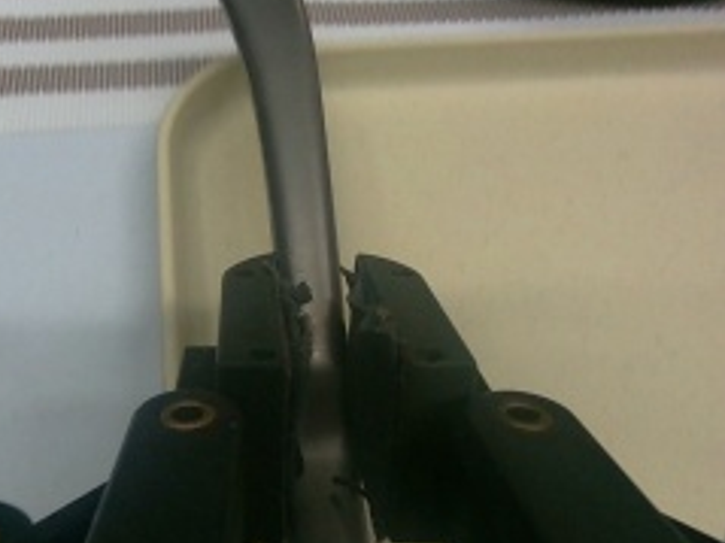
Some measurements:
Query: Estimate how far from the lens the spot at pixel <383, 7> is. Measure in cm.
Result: 21.0
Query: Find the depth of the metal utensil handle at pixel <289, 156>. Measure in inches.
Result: 4.7
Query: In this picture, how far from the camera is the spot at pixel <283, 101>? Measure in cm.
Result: 12.6
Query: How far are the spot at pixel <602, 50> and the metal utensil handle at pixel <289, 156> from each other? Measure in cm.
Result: 11.5
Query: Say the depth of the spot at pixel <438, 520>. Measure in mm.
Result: 83
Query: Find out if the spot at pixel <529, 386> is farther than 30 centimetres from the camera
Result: no
